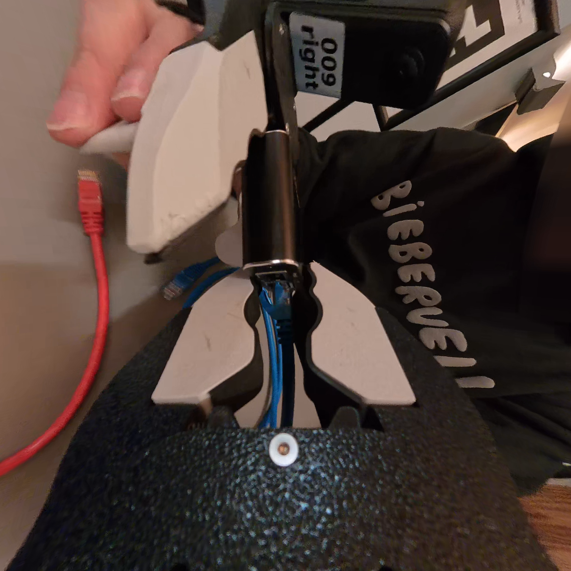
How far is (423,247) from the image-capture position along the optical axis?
34.1cm

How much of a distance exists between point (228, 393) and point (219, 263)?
0.608 feet

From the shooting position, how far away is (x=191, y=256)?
21.3 centimetres

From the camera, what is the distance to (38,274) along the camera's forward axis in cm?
12.7

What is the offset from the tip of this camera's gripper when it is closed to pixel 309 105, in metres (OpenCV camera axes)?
(0.071, -0.523, 0.567)

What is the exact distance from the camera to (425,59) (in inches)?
4.47

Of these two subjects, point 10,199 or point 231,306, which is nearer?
point 231,306

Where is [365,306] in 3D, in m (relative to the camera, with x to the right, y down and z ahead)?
(0.032, 0.008, 0.094)

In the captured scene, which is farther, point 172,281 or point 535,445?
point 535,445

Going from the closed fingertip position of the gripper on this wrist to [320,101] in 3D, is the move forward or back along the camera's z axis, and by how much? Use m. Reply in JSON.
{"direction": "forward", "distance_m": 0.566}

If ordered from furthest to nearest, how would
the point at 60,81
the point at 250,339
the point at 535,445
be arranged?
the point at 535,445 → the point at 60,81 → the point at 250,339

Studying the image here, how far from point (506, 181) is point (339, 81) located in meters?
0.304

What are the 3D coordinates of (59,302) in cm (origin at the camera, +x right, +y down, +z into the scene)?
(-12.3, 0.9, 13.1)

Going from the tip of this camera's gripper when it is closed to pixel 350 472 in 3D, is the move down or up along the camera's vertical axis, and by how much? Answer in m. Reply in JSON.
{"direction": "down", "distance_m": 0.046}

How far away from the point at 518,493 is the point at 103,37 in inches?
18.08

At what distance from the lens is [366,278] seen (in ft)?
1.125

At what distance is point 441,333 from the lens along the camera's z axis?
316mm

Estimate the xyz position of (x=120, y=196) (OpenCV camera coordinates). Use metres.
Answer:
(-0.121, -0.065, 0.175)

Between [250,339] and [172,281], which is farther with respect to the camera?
[172,281]

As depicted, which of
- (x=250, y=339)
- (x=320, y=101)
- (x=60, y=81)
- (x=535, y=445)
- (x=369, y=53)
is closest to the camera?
(x=250, y=339)

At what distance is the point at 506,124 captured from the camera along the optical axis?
8.980 feet

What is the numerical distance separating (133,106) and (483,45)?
0.727 meters

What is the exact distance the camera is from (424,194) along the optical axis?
339 mm

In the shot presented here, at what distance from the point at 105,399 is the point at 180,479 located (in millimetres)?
33

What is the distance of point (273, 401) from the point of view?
0.228 meters

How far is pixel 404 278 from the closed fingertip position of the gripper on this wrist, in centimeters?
27.6

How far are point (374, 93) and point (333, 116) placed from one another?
65.3 cm
